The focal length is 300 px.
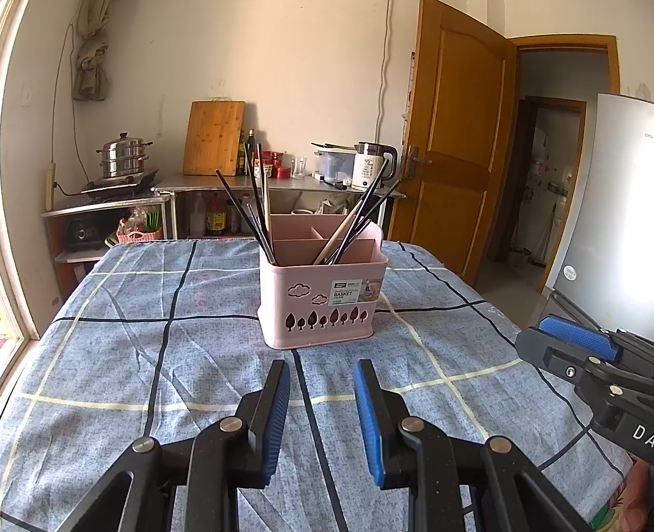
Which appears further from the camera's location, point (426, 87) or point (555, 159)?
point (555, 159)

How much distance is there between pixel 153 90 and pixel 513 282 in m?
3.355

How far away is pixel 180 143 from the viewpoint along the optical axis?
4.770 ft

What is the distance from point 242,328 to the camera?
0.373m

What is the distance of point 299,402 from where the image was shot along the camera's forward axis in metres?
0.275

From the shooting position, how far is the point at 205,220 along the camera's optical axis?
1.544 m

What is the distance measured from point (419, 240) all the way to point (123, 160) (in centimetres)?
169.7

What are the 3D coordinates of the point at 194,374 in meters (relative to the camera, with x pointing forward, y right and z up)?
(0.282, -0.145, -0.116)

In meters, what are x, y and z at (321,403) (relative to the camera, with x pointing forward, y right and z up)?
(0.275, -0.005, -0.139)

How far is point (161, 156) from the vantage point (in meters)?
1.447

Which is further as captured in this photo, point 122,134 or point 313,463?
point 122,134

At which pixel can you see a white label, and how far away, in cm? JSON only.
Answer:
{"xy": [344, 294], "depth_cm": 35.2}

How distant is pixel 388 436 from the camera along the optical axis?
71mm

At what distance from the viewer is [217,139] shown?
1.454m

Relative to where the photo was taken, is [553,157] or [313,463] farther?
[553,157]

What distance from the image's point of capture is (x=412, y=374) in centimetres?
32.6

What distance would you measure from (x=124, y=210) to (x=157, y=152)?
449mm

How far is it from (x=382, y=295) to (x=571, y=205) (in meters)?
2.785
